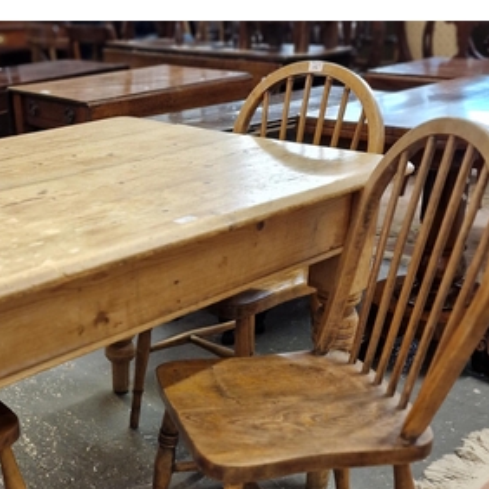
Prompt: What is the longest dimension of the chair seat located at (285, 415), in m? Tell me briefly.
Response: That's around 0.43 m.

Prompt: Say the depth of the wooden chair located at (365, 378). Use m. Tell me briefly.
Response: 2.00 m.

